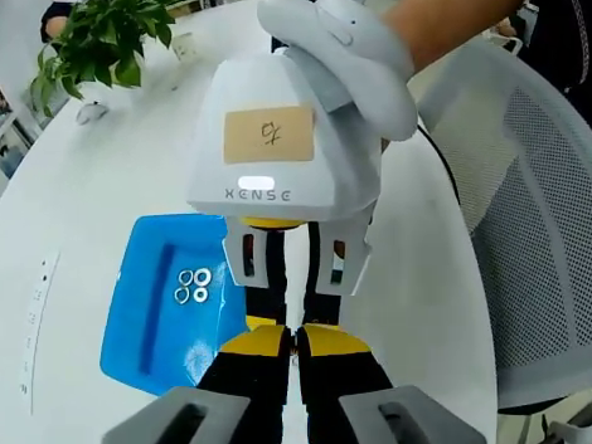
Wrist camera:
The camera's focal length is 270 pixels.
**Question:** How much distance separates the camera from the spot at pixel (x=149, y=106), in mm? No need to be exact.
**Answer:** 495mm

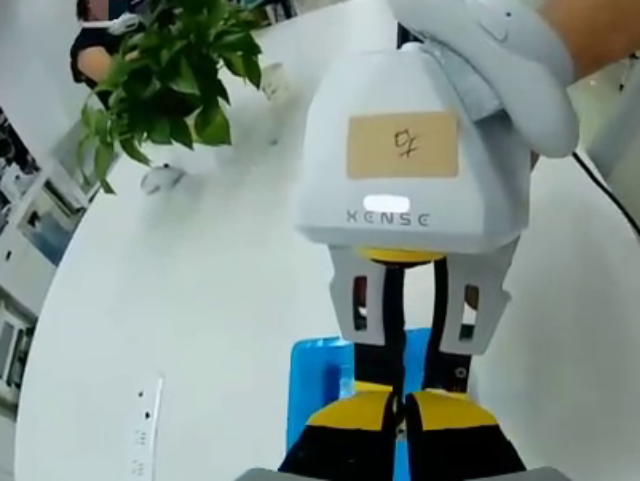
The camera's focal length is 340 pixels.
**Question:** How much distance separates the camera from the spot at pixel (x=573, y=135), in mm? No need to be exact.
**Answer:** 59mm

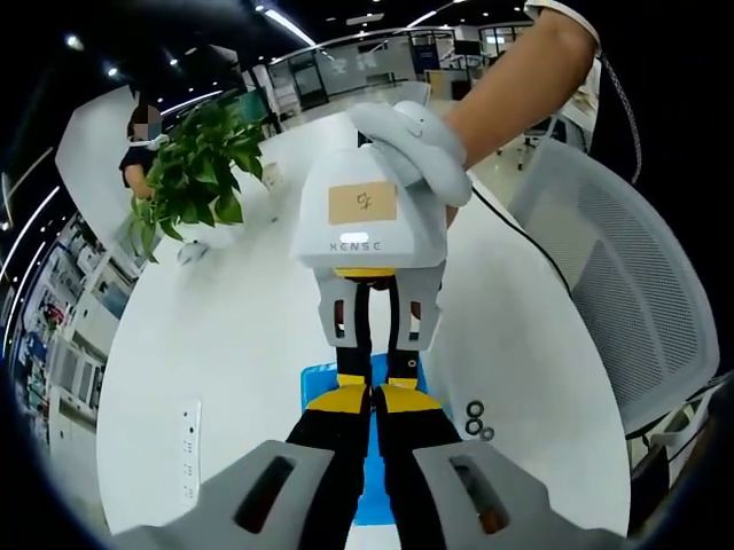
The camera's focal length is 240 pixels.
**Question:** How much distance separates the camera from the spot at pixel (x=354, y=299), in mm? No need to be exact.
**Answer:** 162mm

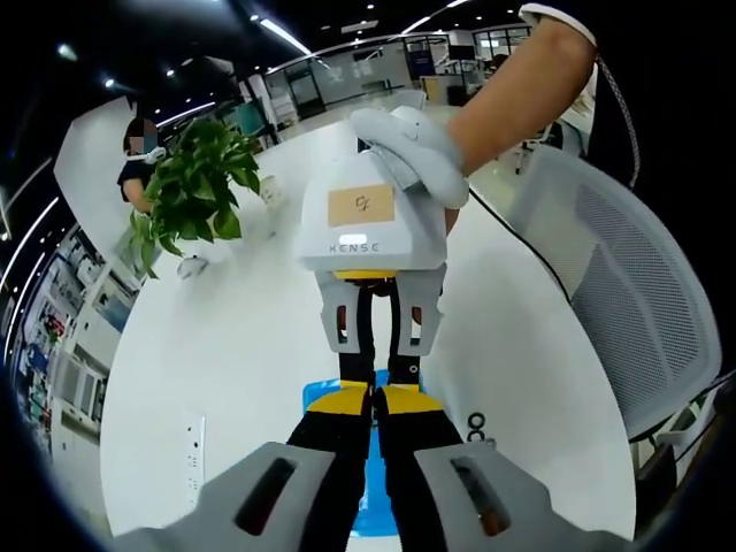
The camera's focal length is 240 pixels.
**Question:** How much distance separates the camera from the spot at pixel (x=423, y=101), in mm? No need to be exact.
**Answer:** 757mm

